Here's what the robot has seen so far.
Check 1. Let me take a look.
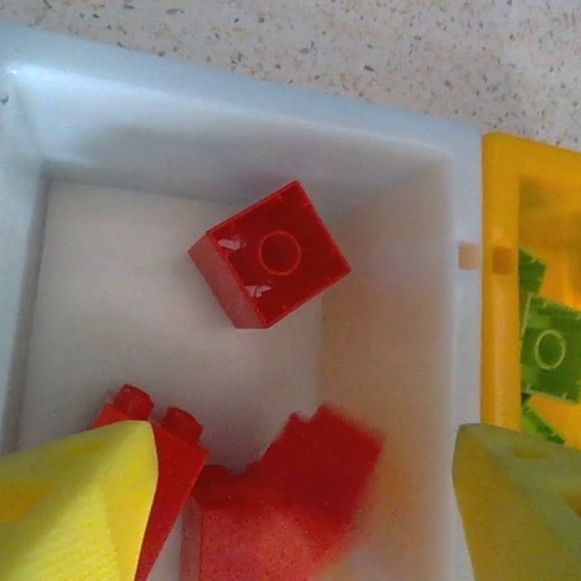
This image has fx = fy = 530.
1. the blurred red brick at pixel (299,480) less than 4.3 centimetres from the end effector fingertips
No
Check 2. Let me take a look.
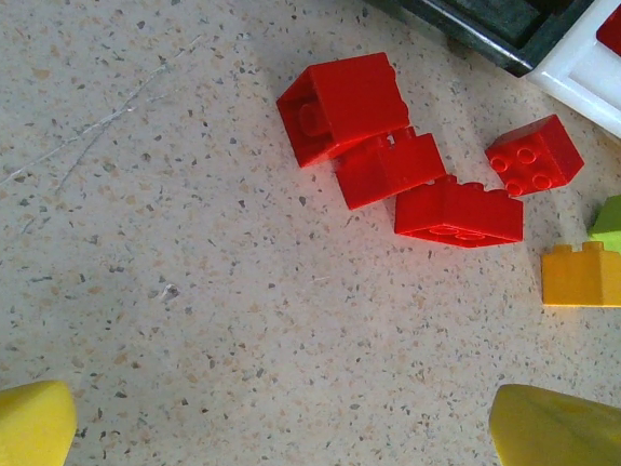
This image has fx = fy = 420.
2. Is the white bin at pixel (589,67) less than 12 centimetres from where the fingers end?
No
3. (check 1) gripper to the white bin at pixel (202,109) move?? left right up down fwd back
Head 2.3 centimetres to the left, 4.9 centimetres up and 4.9 centimetres forward.
